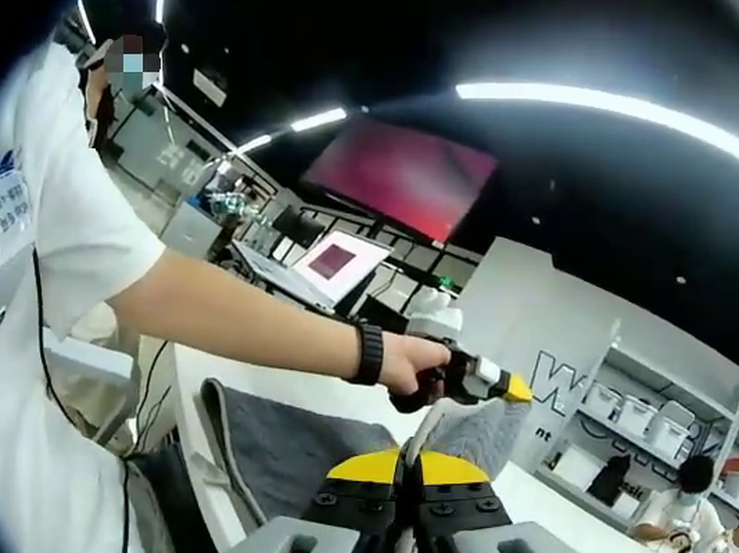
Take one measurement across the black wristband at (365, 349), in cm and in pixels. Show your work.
Real size ≈ 6.3 cm
Edge pixels: (364, 384), (367, 323)
Apparent size = √((367 − 364)² + (384 − 323)²) = 61 px
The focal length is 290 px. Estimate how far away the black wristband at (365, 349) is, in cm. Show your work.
Depth = focal length × real size / apparent size = 290 × 6.3 / 61 = 30.0 cm
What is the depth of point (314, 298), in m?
0.72
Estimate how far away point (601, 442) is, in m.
2.05
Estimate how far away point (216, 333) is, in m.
0.22
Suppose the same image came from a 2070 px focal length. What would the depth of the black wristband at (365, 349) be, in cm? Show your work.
Depth = focal length × real size / apparent size = 2070 × 6.3 / 61 = 213.8 cm
